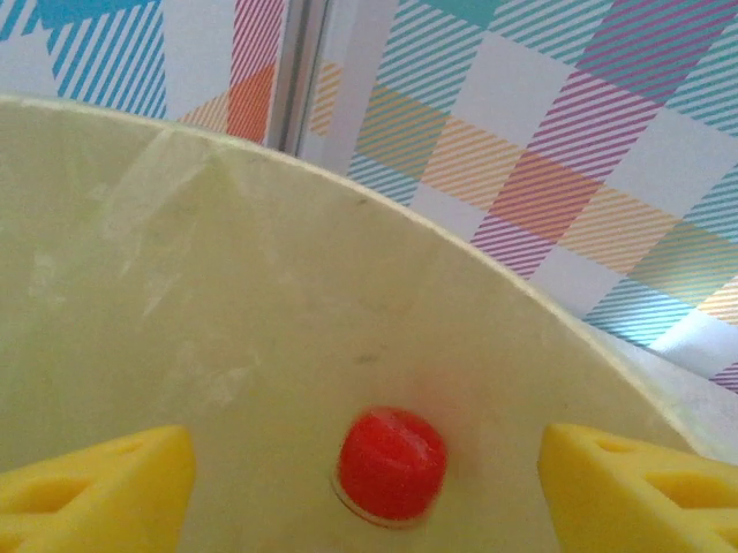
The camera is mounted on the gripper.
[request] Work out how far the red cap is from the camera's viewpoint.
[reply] 13 cm or so.
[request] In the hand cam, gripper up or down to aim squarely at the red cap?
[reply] Go down to aim at the red cap.
